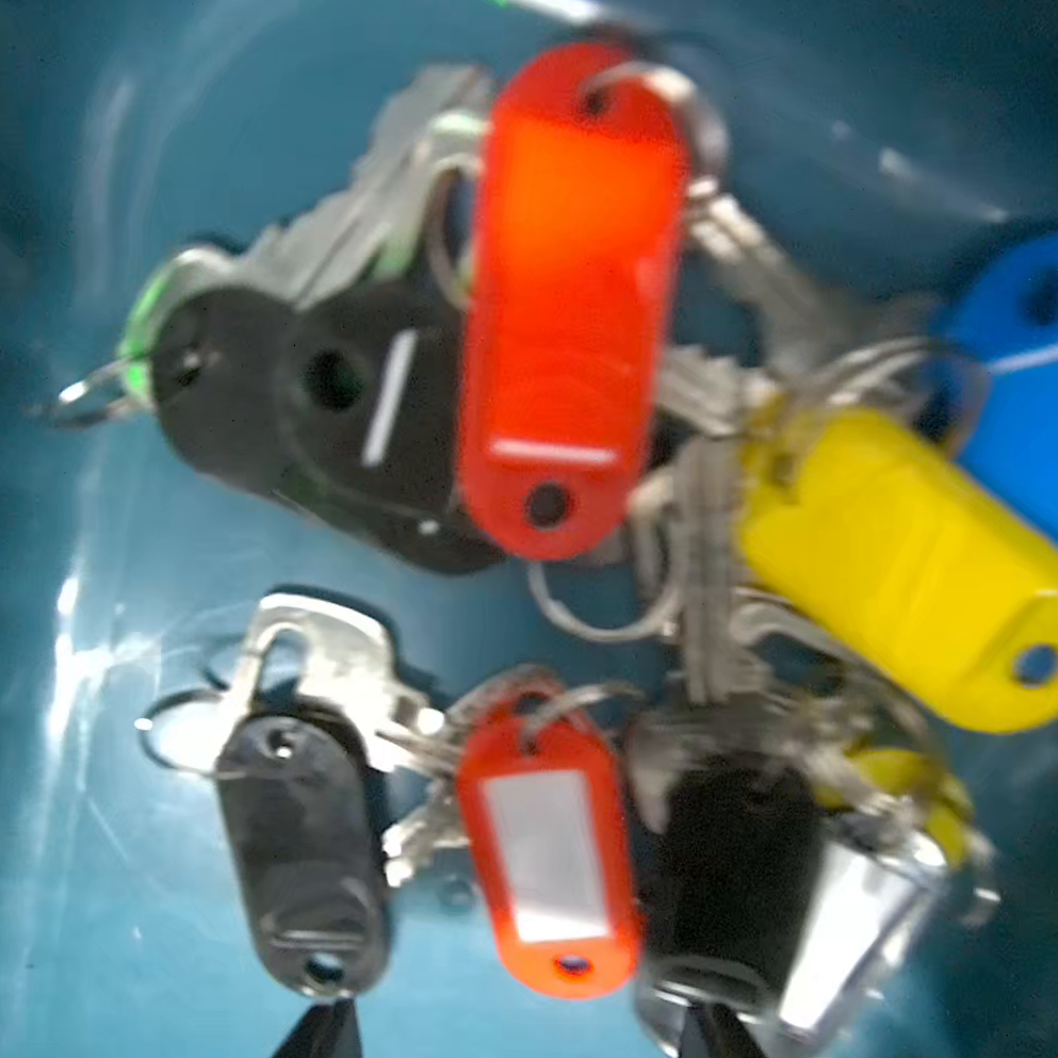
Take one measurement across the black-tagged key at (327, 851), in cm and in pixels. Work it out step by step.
Actual span ≈ 2.0 cm
Edges: (238, 870), (376, 841)
Apparent span = √((376 - 238)² + (870 - 841)²) = 141 px
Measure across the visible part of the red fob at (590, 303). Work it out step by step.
Actual span ≈ 1.9 cm
Edges: (473, 289), (668, 313)
Apparent span = √((668 - 473)² + (313 - 289)²) = 196 px
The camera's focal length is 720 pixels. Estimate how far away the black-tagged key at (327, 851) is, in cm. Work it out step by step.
Depth = focal length · actual span / apparent span = 720 · 2.0 / 141 = 10.2 cm
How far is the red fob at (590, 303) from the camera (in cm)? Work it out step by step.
Depth = focal length · actual span / apparent span = 720 · 1.9 / 196 = 7.0 cm
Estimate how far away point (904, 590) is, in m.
0.081
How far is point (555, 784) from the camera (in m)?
0.095
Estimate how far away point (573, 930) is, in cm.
10.1
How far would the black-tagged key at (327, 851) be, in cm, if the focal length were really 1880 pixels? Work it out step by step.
Depth = focal length · actual span / apparent span = 1880 · 2.0 / 141 = 26.7 cm
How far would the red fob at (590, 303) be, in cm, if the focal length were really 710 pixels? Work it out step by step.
Depth = focal length · actual span / apparent span = 710 · 1.9 / 196 = 6.9 cm
